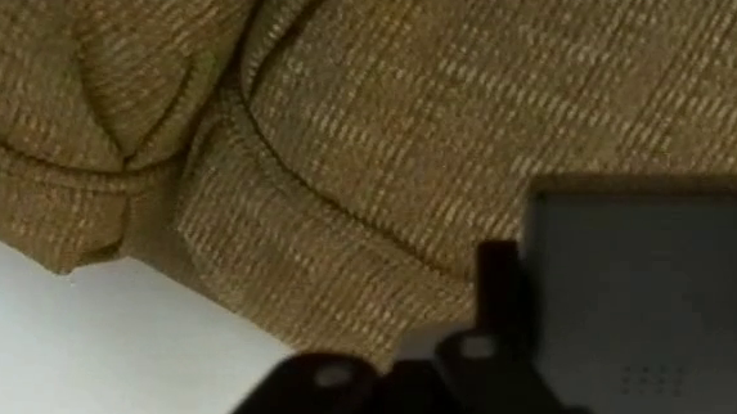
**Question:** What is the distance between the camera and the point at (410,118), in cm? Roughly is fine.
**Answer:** 30

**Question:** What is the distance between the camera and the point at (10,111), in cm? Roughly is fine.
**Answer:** 33

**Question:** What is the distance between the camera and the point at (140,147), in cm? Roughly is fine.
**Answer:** 34

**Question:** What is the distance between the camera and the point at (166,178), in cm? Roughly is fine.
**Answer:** 36

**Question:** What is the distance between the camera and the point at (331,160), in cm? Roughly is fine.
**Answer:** 31

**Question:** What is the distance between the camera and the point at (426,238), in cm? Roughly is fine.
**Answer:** 32

